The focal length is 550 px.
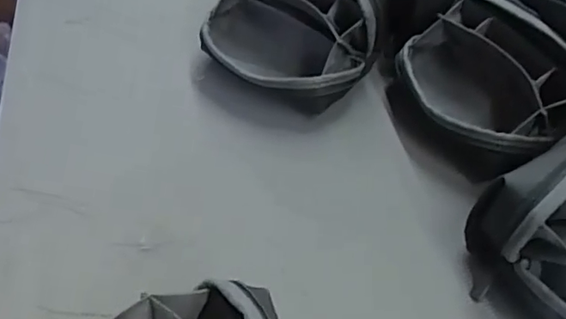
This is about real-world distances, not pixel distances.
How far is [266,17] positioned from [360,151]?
0.19 metres

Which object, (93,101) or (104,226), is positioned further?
(93,101)

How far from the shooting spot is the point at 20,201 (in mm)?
501

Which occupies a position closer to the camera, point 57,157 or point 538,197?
point 538,197

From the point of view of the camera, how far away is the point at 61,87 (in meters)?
0.58

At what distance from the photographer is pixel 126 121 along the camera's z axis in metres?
0.56

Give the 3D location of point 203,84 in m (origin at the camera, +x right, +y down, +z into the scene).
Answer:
(-0.082, -0.079, 0.582)

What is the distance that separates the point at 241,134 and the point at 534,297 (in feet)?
0.99

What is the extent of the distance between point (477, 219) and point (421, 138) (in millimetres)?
135

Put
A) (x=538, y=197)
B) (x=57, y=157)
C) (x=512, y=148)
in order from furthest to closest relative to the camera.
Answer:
(x=57, y=157) > (x=512, y=148) > (x=538, y=197)

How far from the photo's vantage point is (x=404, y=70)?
53.1cm

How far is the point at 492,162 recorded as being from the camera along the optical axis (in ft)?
1.60

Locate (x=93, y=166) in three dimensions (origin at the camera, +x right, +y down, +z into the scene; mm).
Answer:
(-171, 5, 526)

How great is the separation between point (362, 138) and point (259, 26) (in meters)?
0.18

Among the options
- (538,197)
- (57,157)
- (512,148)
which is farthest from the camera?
(57,157)

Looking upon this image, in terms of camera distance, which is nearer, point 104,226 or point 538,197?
point 538,197

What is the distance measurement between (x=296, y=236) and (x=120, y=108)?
0.23 m

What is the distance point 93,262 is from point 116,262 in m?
0.02

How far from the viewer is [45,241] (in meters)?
0.48

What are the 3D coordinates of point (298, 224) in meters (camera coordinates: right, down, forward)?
(0.014, 0.056, 0.482)

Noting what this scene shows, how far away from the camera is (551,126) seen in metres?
0.48

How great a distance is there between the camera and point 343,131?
0.54 m

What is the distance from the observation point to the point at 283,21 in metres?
0.58
